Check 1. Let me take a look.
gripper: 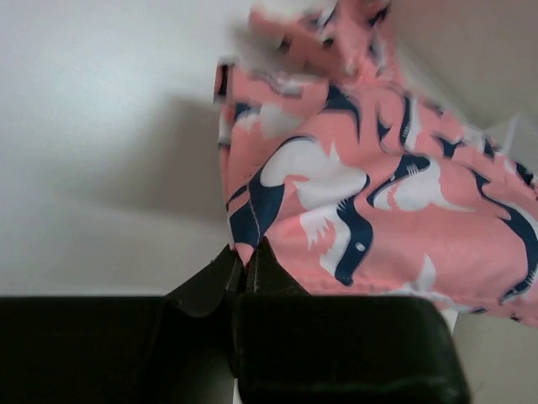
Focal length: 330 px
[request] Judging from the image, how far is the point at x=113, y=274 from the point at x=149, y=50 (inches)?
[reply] 10.2 inches
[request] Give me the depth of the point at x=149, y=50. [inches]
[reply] 14.6 inches
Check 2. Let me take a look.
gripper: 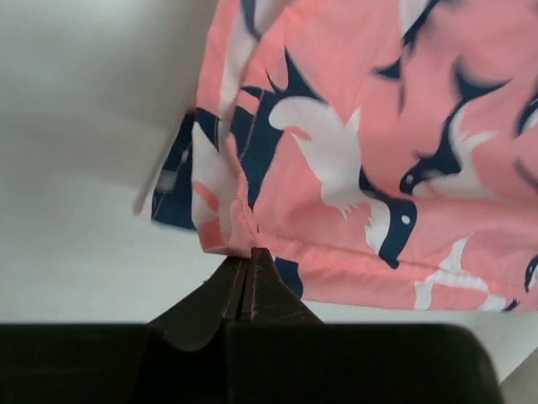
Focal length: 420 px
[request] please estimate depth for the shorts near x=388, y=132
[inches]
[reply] 11.2 inches
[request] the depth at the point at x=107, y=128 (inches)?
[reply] 9.2 inches
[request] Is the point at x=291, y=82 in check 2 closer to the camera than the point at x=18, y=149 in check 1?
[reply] yes
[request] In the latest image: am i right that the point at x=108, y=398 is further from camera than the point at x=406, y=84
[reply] no
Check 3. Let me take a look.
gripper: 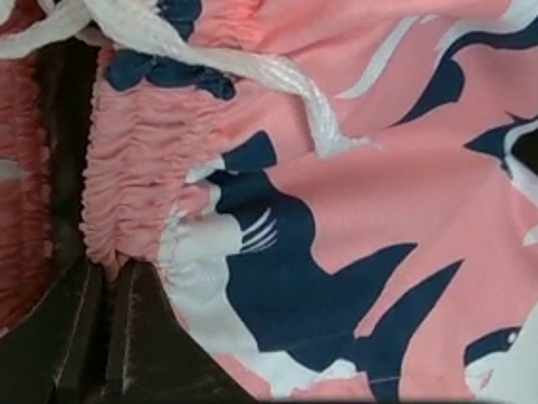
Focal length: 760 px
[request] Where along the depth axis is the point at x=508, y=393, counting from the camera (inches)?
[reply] 16.0 inches
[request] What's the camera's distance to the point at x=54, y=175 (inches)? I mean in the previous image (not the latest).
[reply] 9.3 inches
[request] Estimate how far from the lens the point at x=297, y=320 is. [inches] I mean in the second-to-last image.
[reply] 3.2 inches
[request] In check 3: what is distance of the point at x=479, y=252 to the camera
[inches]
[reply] 11.2 inches
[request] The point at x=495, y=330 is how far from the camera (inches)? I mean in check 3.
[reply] 12.2 inches
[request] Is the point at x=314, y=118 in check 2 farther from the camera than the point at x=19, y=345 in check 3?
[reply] yes
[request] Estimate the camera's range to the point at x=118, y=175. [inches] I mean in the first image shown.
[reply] 14.5 inches
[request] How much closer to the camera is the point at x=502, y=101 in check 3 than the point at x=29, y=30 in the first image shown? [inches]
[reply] 2.6 inches
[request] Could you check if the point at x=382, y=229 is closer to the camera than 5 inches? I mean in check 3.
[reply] no
